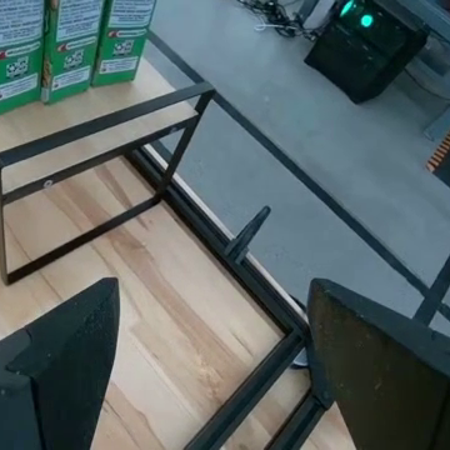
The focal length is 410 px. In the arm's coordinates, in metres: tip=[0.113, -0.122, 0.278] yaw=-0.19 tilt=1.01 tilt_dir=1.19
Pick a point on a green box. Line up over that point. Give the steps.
Green box: pixel (78, 39)
Where the gripper would land: (88, 444)
Offset right in the image ≈ -0.065 m
Offset up in the image ≈ 0.235 m
Image right, in the arm's axes = (cos(yaw), sin(yaw)) = (cos(-0.19), sin(-0.19)) = (0.982, -0.189)
Image up, in the arm's axes = (-sin(yaw), cos(yaw)) = (0.189, 0.982)
Move = offset right × image right + offset up × image up = -0.065 × (0.982, -0.189) + 0.235 × (0.189, 0.982) = (-0.019, 0.243) m
Goal = tip + move = (0.113, -0.122) + (-0.019, 0.243) = (0.094, 0.121) m
Distance to move = √((-0.019)² + 0.243²) = 0.244 m
Lined up before the move (within 0.02 m)? 0.244 ≥ 0.02, so no
